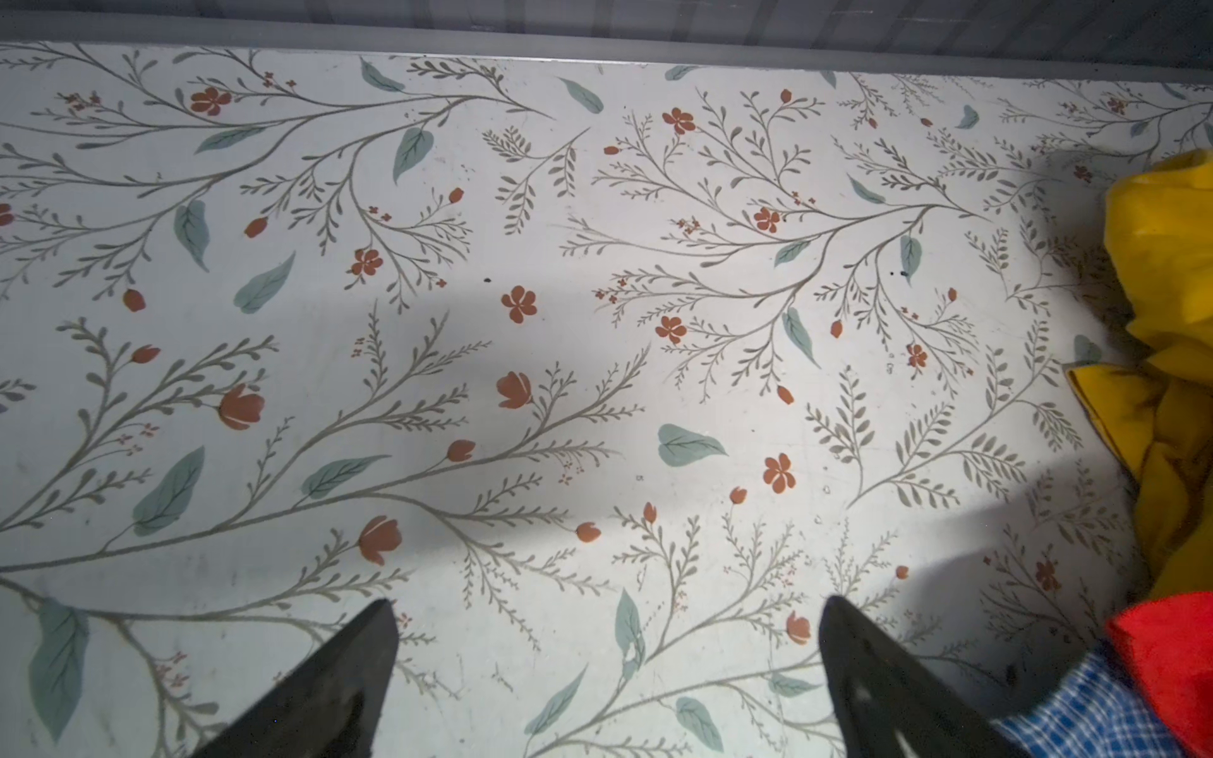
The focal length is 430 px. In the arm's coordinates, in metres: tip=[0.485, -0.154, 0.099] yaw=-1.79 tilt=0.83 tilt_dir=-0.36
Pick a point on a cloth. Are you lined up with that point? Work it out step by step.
Cloth: at (1093, 719)
Going straight down, the gripper lands at: (571, 591)
Gap right in the image ≈ 0.174 m
Gap up in the image ≈ -0.037 m
Image right, in the arm's axes = (cos(yaw), sin(yaw)) = (cos(-1.79), sin(-1.79)) = (-0.217, -0.976)
Image up, in the arm's axes = (-sin(yaw), cos(yaw)) = (0.976, -0.217)
Move = gap right × image right + gap up × image up = 0.174 × (-0.217, -0.976) + (-0.037) × (0.976, -0.217) = (-0.074, -0.162) m
Goal = tip + move = (0.485, -0.154) + (-0.074, -0.162) = (0.411, -0.316) m
Length of the move = √((-0.074)² + (-0.162)²) = 0.178 m
Lined up (within 0.02 m)? 0.178 ≥ 0.02, so no
